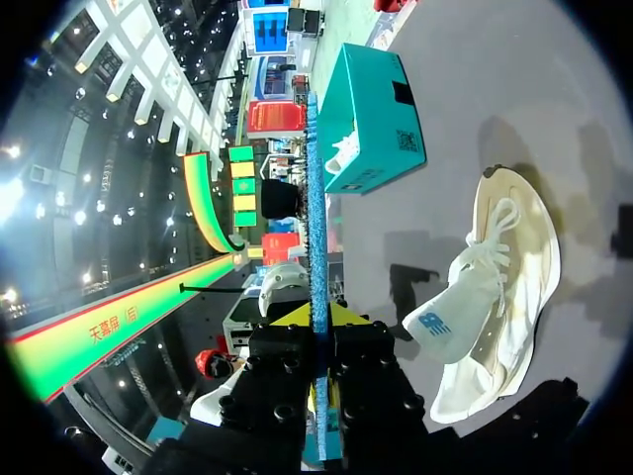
If you measured from the camera, would the point at column 392, row 94 or the tongue near column 435, row 323 be closer?
=> the tongue near column 435, row 323
Report the depth value at the point at column 234, row 192. No need to be exact.
=> approx. 702 cm
So how far is the tongue near column 435, row 323 from the point at column 498, row 217? No need to be exact.
=> approx. 11 cm
Which one is farther, camera-wise: the point at column 472, row 347 or the point at column 498, row 217?
=> the point at column 498, row 217
Determine whether the point at column 354, row 225 or the point at column 220, row 304 is closer to the camera.
=> the point at column 354, row 225
How far does the camera sit from the point at column 192, row 182? No need to be exact.
=> approx. 617 cm
Tell me the distance between the point at column 354, row 225 and the point at column 234, row 192. No need to be exact.
=> approx. 712 cm
